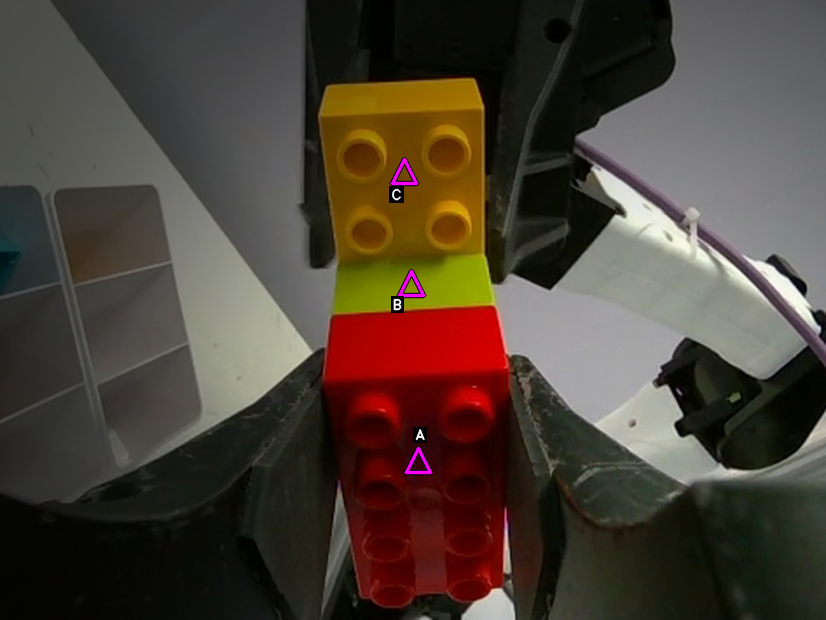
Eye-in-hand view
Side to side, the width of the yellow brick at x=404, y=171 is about 3 centimeters.
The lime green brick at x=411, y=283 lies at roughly 14 centimeters from the camera.
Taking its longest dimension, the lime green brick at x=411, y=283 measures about 3 centimeters.
